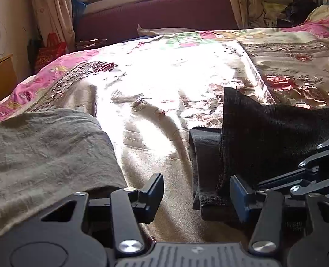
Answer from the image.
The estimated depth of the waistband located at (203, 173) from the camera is 0.223 m.
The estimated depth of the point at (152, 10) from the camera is 1.980 m.
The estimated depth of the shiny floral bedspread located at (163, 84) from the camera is 0.526 m.
